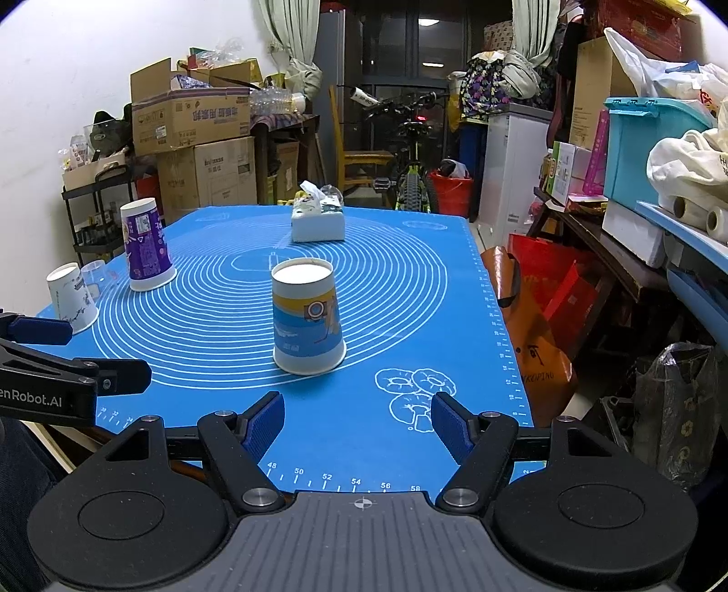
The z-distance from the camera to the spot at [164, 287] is 43.0 cm.
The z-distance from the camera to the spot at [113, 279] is 43.6 cm.
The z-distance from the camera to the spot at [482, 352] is 32.0 cm.
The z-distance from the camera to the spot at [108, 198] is 112.5 cm.
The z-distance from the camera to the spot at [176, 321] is 35.9 cm.
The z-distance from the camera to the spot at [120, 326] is 34.5 cm.
